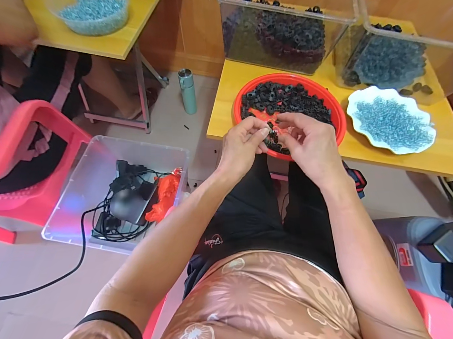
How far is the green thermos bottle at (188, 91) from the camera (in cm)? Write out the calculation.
Opposite edges: (184, 68), (191, 114)
Real size ≈ 23.8 cm
Size in pixels = sqrt((191 - 184)^2 + (114 - 68)^2) = 47 px
Focal length ≈ 190 px
Depth = focal length * real size / size in pixels = 190 * 23.8 / 47 = 96.2 cm
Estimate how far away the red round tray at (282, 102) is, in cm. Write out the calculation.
Opposite edges: (233, 116), (345, 116)
Real size ≈ 25.4 cm
Size in pixels = 345 - 233 = 112 px
Depth = focal length * real size / size in pixels = 190 * 25.4 / 112 = 43.1 cm
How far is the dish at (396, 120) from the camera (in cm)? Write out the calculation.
Opposite edges: (347, 98), (434, 141)
Real size ≈ 22.4 cm
Size in pixels = sqrt((434 - 347)^2 + (141 - 98)^2) = 97 px
Depth = focal length * real size / size in pixels = 190 * 22.4 / 97 = 43.9 cm
